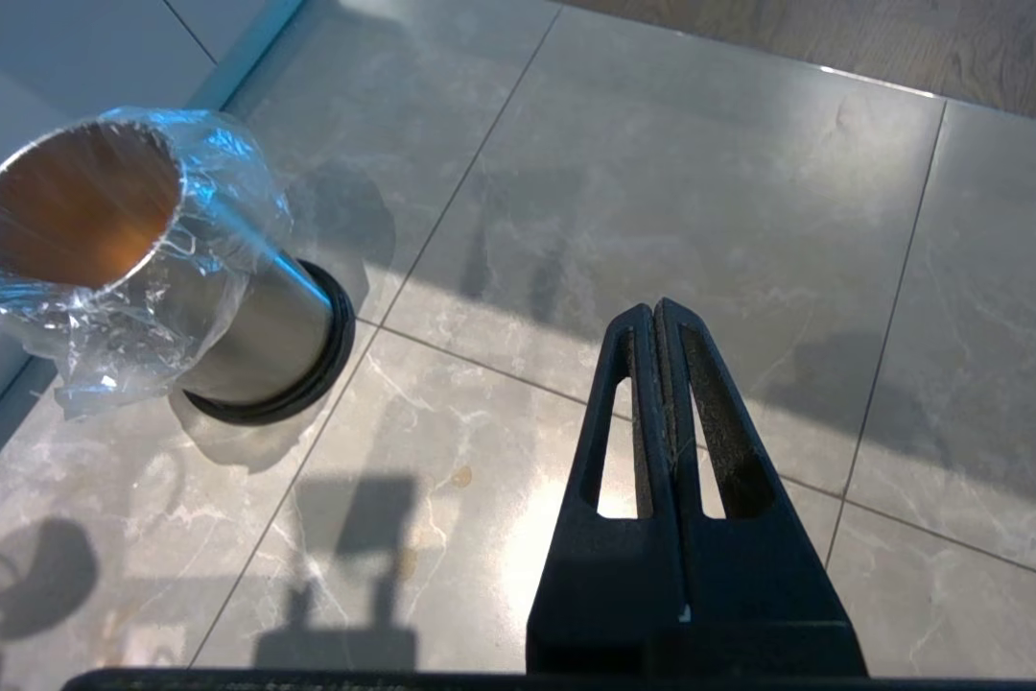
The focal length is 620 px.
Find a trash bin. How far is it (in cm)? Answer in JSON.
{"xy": [148, 289], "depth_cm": 50.4}
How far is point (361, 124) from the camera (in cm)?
90.0
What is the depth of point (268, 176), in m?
0.625
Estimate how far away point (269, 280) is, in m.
0.642
